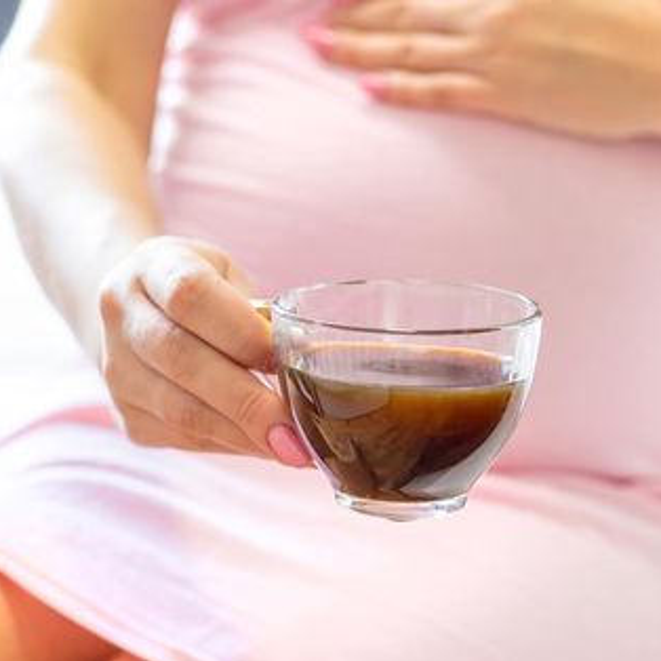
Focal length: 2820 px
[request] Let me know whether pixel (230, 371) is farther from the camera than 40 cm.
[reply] yes
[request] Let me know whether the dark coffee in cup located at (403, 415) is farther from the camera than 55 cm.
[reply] yes
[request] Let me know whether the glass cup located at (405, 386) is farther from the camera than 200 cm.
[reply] no
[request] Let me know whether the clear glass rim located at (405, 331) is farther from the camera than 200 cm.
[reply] no
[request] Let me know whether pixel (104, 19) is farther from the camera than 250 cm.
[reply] no
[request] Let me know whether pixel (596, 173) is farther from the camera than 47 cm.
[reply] yes
